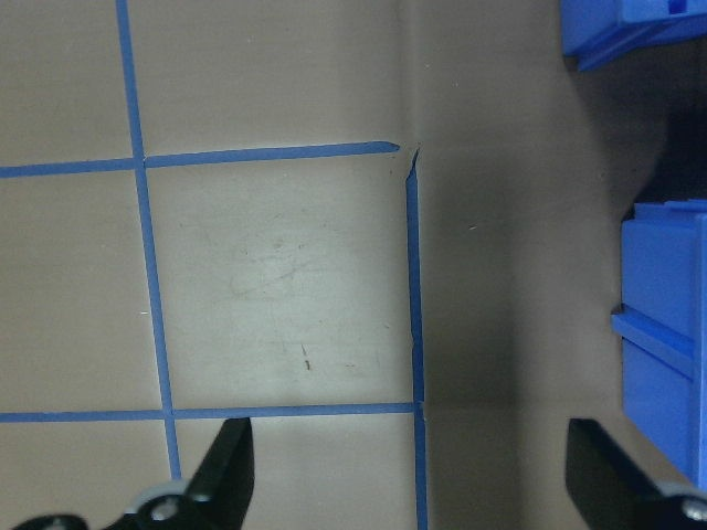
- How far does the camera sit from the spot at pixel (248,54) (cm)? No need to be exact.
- About 48 cm
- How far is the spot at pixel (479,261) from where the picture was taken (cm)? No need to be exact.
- About 50 cm
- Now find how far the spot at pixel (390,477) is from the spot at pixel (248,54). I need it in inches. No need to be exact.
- About 18 in
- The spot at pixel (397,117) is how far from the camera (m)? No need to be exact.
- About 0.48 m
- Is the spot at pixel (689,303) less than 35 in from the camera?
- Yes
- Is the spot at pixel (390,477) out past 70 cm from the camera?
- No
